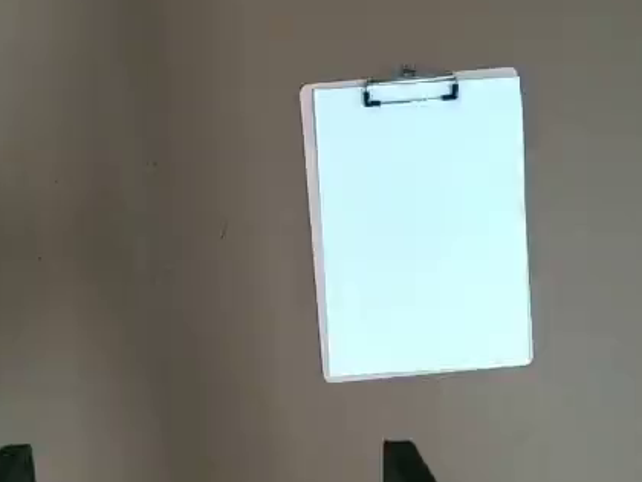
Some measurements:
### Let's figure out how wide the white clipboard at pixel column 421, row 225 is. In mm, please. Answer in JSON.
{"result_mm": 225}

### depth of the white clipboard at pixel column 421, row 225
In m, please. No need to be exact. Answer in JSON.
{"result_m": 0.61}

